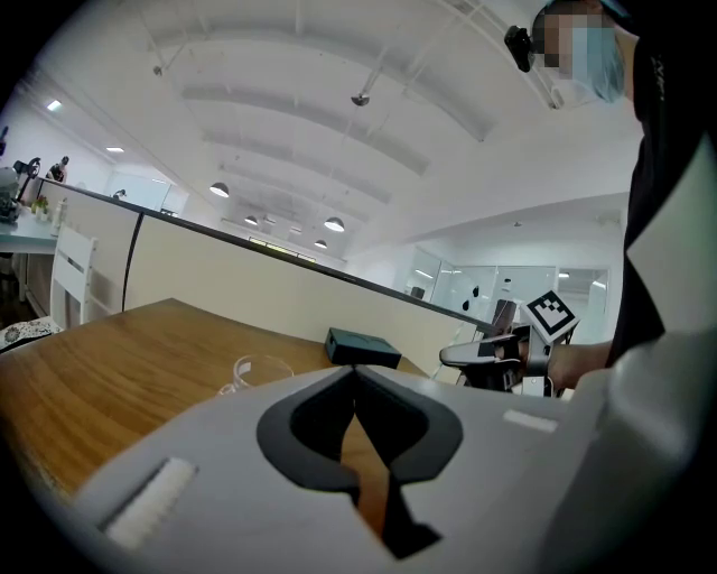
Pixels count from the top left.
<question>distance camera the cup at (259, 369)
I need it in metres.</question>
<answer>0.22m.</answer>
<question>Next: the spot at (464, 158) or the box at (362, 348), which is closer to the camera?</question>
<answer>The box at (362, 348).</answer>
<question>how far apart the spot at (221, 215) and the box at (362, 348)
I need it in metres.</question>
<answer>6.38m.</answer>
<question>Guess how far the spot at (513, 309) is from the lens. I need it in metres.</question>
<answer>1.23m.</answer>
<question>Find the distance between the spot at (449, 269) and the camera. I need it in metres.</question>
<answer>4.35m.</answer>
